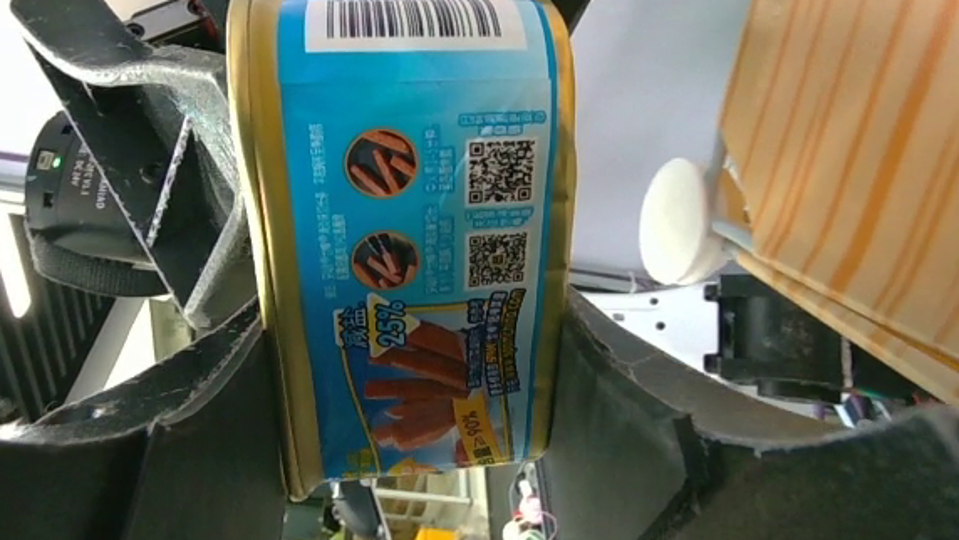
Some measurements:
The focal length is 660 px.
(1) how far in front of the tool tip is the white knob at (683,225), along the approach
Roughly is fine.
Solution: About 27 millimetres.
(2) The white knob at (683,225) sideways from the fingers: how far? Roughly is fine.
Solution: Right by 70 millimetres.
